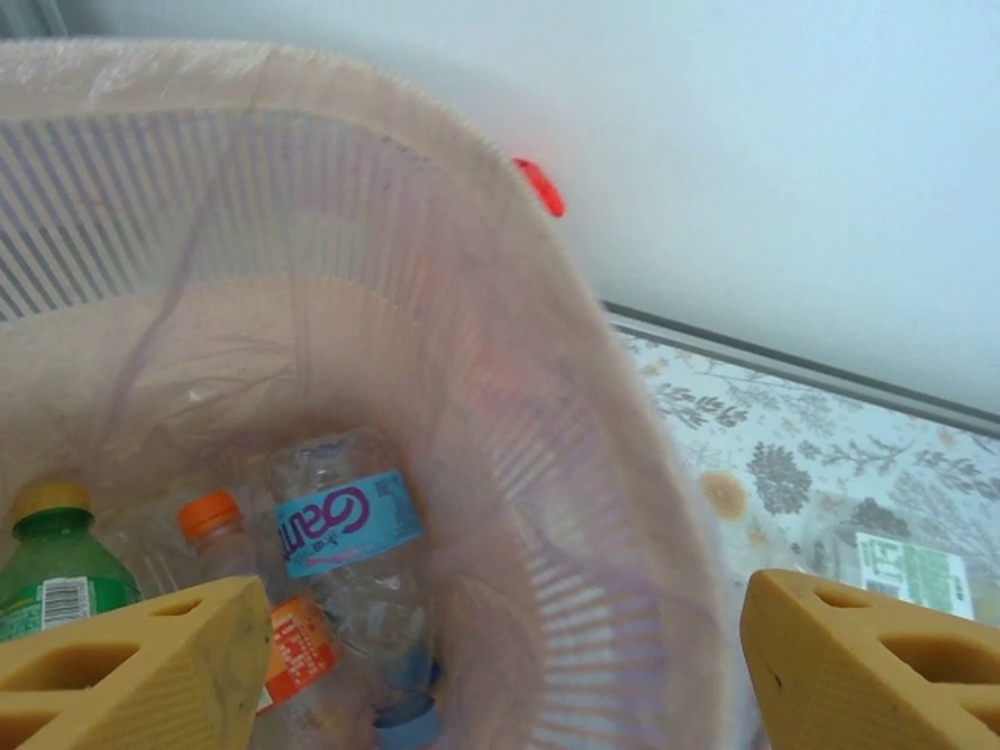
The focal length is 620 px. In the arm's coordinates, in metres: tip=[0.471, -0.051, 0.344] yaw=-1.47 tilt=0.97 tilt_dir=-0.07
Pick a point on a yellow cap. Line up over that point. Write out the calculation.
Yellow cap: at (52, 499)
Where the gripper would land: (389, 680)
Error right in the image ≈ -0.173 m
Error up in the image ≈ 0.079 m
Image right, in the arm's axes = (cos(yaw), sin(yaw)) = (cos(-1.47), sin(-1.47)) = (0.101, -0.995)
Image up, in the arm's axes = (-sin(yaw), cos(yaw)) = (0.995, 0.101)
Move = error right × image right + error up × image up = -0.173 × (0.101, -0.995) + 0.079 × (0.995, 0.101) = (0.061, 0.180) m
New position = tip + move = (0.471, -0.051) + (0.061, 0.180) = (0.532, 0.129) m
Length of the move = √(0.061² + 0.180²) = 0.190 m
Lined up to begin with (within 0.02 m)? 0.190 ≥ 0.02, so no
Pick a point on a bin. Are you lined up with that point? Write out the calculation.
Bin: at (600, 358)
Where the gripper would land: (389, 680)
Error right in the image ≈ 0.036 m
Error up in the image ≈ 0.069 m
Image right, in the arm's axes = (cos(yaw), sin(yaw)) = (cos(-1.47), sin(-1.47)) = (0.101, -0.995)
Image up, in the arm's axes = (-sin(yaw), cos(yaw)) = (0.995, 0.101)
Move = error right × image right + error up × image up = 0.036 × (0.101, -0.995) + 0.069 × (0.995, 0.101) = (0.072, -0.029) m
New position = tip + move = (0.471, -0.051) + (0.072, -0.029) = (0.543, -0.080) m
Length of the move = √(0.072² + (-0.029)²) = 0.078 m
Lined up (within 0.02 m)? 0.078 ≥ 0.02, so no
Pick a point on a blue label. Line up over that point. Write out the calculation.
Blue label: at (344, 524)
Where the gripper would land: (389, 680)
Error right in the image ≈ -0.029 m
Error up in the image ≈ 0.069 m
Image right, in the arm's axes = (cos(yaw), sin(yaw)) = (cos(-1.47), sin(-1.47)) = (0.101, -0.995)
Image up, in the arm's axes = (-sin(yaw), cos(yaw)) = (0.995, 0.101)
Move = error right × image right + error up × image up = -0.029 × (0.101, -0.995) + 0.069 × (0.995, 0.101) = (0.066, 0.036) m
New position = tip + move = (0.471, -0.051) + (0.066, 0.036) = (0.537, -0.015) m
Length of the move = √(0.066² + 0.036²) = 0.075 m
Lined up to begin with (within 0.02 m)? 0.075 ≥ 0.02, so no
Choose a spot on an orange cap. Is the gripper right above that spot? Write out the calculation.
Orange cap: at (217, 524)
Where the gripper would land: (389, 680)
Error right in the image ≈ -0.098 m
Error up in the image ≈ 0.077 m
Image right, in the arm's axes = (cos(yaw), sin(yaw)) = (cos(-1.47), sin(-1.47)) = (0.101, -0.995)
Image up, in the arm's axes = (-sin(yaw), cos(yaw)) = (0.995, 0.101)
Move = error right × image right + error up × image up = -0.098 × (0.101, -0.995) + 0.077 × (0.995, 0.101) = (0.067, 0.105) m
New position = tip + move = (0.471, -0.051) + (0.067, 0.105) = (0.538, 0.054) m
Length of the move = √(0.067² + 0.105²) = 0.125 m
Lined up (within 0.02 m)? 0.125 ≥ 0.02, so no
